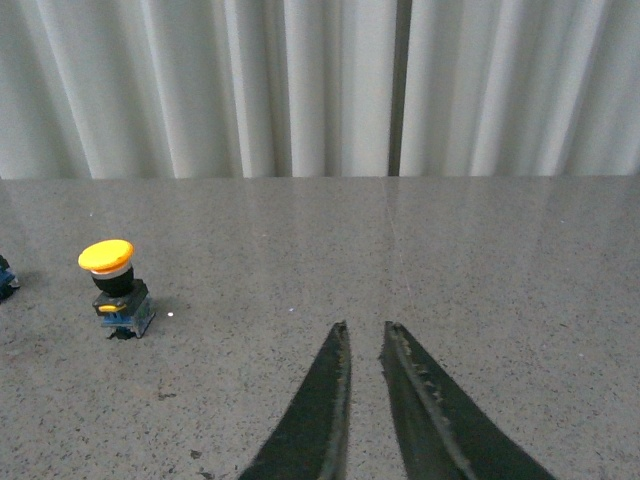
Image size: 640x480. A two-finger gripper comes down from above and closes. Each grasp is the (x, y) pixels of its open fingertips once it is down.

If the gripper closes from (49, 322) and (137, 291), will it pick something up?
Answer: No

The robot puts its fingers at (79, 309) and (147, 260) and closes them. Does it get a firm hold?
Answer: Yes

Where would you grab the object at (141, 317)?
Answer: [[74, 295], [154, 271]]

